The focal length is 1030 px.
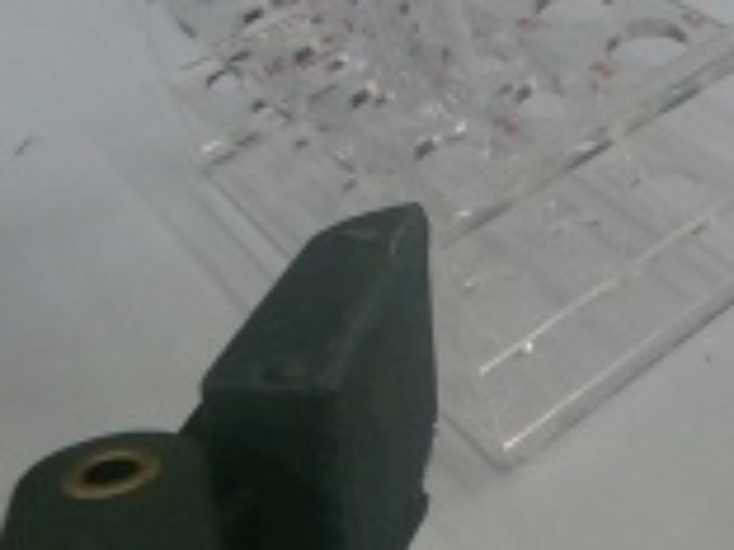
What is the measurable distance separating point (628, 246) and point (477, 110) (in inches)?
2.76

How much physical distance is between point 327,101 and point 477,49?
0.032m

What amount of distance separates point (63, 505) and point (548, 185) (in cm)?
12.6

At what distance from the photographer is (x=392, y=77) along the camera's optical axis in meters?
0.214

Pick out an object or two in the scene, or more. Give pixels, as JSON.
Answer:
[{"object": "clear plastic rack", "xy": [486, 176]}]

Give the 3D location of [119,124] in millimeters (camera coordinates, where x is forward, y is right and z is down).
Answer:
(356, -76, -48)

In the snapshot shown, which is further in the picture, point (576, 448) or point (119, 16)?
point (119, 16)

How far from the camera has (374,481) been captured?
0.083 m

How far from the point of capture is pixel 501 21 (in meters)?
0.220

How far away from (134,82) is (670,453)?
0.775ft

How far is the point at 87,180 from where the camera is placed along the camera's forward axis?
33.8cm

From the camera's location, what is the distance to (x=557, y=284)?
23.9cm

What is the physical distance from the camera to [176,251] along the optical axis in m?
0.304

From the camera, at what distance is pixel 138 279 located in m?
0.300

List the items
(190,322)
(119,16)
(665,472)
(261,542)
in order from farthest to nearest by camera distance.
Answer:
(119,16), (190,322), (665,472), (261,542)

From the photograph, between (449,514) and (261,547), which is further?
(449,514)

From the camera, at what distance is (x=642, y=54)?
0.201m

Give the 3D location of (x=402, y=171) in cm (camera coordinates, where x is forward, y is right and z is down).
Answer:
(19.3, 0.7, -1.9)
